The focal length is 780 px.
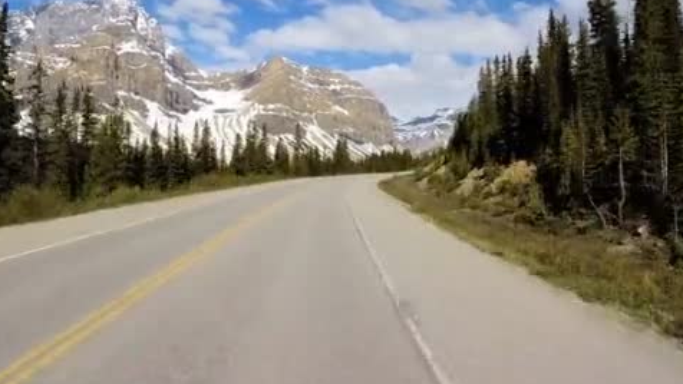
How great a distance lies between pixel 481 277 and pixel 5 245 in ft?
33.4

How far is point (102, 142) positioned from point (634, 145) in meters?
49.7

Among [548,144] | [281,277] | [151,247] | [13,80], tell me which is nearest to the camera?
[281,277]

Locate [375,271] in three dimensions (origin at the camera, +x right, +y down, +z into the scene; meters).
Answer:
(0.59, 1.39, 13.67)

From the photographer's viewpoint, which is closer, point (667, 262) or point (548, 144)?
point (667, 262)

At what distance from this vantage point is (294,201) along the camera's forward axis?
39607 mm

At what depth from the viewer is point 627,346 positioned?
319 inches

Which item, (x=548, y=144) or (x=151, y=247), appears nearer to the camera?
(x=151, y=247)

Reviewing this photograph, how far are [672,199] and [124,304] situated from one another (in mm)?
43674

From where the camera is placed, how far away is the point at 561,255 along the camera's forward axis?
17.0m

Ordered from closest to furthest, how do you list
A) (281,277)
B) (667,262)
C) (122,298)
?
1. (122,298)
2. (281,277)
3. (667,262)

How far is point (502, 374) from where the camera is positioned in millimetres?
6733

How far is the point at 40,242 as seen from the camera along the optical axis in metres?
17.3

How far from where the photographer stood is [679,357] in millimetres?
7654

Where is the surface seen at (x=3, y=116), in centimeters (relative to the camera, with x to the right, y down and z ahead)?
(-2519, -561, 5690)

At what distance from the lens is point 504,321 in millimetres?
9235

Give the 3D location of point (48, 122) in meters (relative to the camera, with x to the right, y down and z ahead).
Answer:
(-30.02, -7.11, 78.30)

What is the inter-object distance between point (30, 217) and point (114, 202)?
1019 centimetres

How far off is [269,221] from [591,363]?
62.4ft

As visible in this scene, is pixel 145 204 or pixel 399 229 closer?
pixel 399 229

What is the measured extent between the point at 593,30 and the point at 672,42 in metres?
10.0

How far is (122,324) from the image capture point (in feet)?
27.4

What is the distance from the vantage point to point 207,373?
6481 mm
